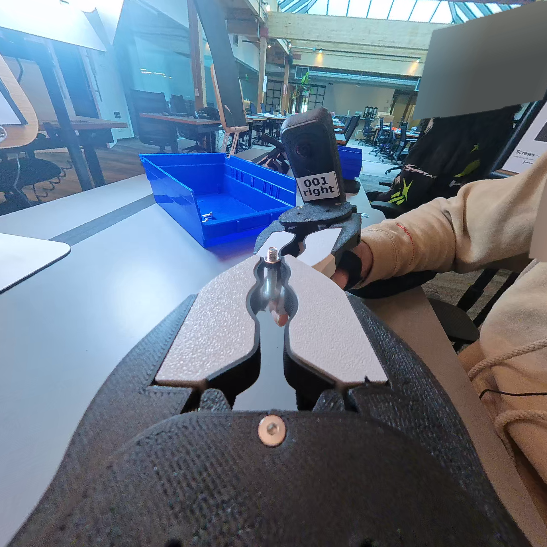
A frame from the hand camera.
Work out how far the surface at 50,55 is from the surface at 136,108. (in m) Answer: 3.451 m
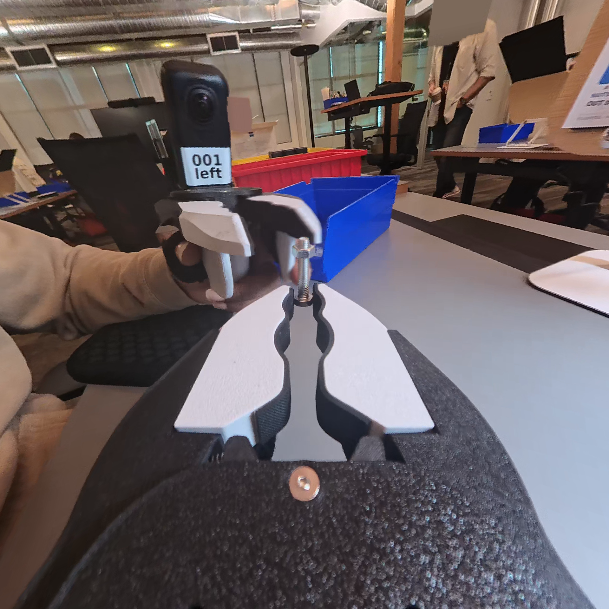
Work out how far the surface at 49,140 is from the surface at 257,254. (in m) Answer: 1.168 m
